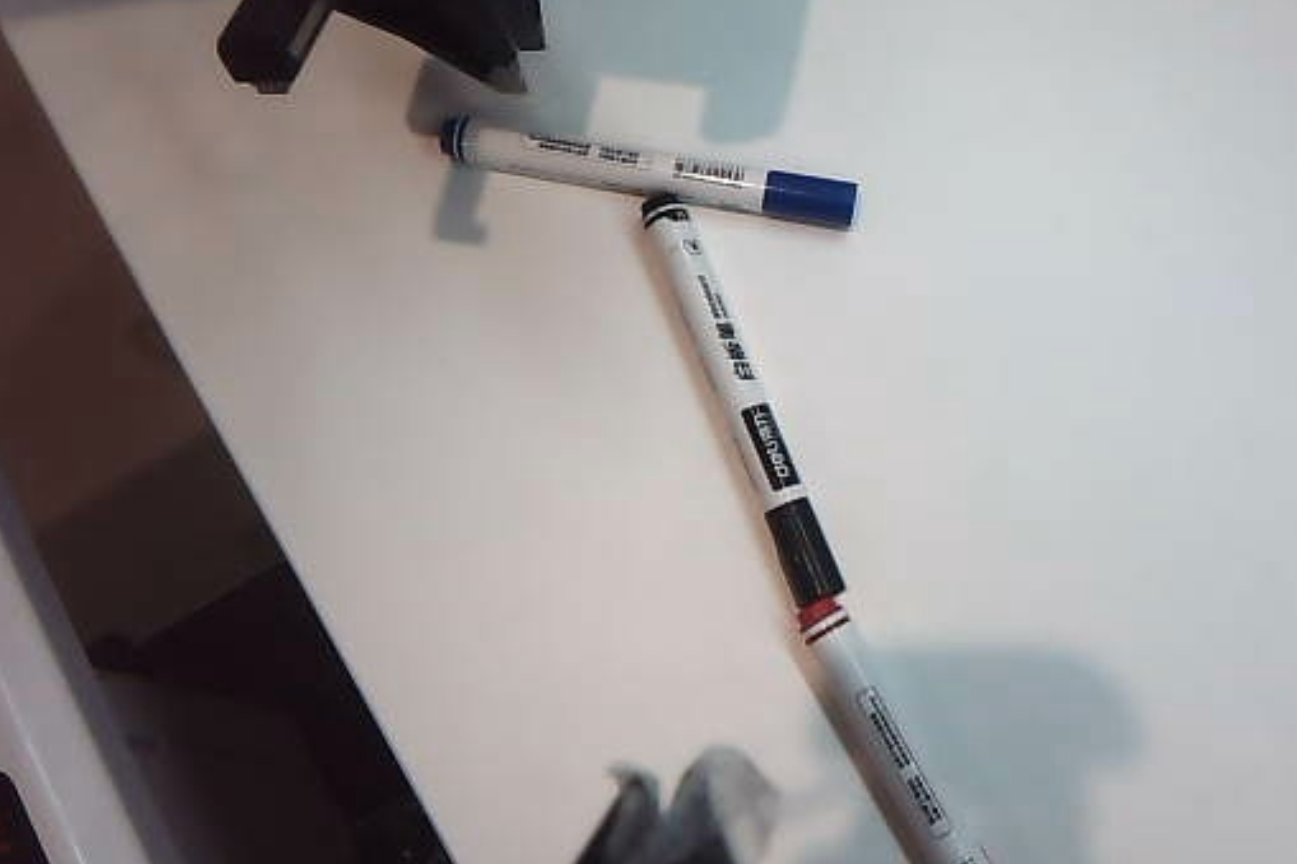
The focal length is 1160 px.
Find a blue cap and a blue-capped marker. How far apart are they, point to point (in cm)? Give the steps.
Blue cap: at (806, 197), depth ~ 39.2 cm
Blue-capped marker: at (648, 172), depth ~ 39.9 cm
Gap in the image plane ~ 5.5 cm
Depth gap = 39.9 - 39.2 = 0.7 cm
Straight-line distance = sqrt(gap in the image plane**2 + depth gap**2) = sqrt(5.5**2 + 0.7**2) = 5.5 cm
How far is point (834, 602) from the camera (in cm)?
35.7
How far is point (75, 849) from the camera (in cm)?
34.4
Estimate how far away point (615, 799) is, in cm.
34.7
